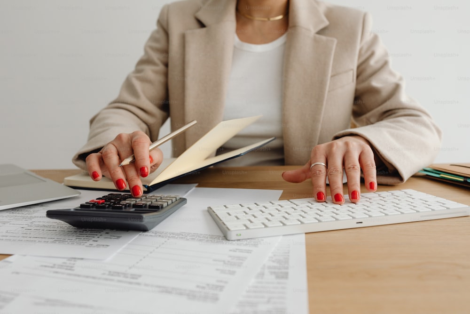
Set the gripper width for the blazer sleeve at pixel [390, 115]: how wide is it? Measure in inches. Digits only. 6
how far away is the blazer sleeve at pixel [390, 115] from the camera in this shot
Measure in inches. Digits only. 33
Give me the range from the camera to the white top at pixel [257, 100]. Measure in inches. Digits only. 37
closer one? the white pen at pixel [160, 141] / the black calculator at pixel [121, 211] black calculator
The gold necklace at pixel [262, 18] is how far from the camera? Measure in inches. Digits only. 38
